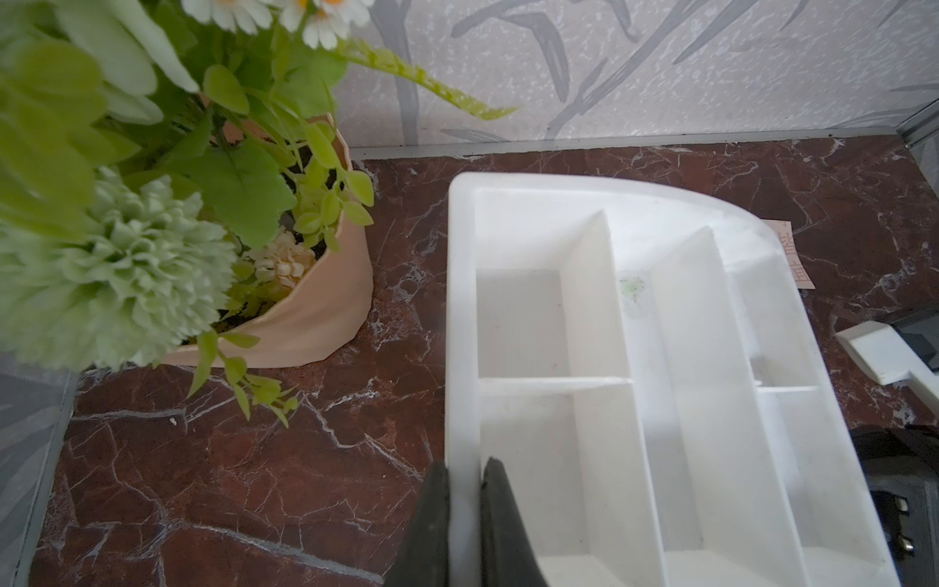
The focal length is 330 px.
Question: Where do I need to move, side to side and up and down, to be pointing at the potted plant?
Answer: Jog 0.10 metres to the left and 0.06 metres up.

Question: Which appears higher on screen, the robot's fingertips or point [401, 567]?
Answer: The robot's fingertips are higher in the image.

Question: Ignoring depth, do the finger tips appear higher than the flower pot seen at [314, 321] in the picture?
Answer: No.

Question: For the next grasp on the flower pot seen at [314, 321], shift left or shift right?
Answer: Easy: left.

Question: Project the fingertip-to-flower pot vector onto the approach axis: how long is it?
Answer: 0.13 metres or so.

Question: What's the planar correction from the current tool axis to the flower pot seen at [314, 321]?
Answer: The sideways and vertical offset from the gripper's axis to the flower pot seen at [314, 321] is 0.11 metres to the left and 0.03 metres down.

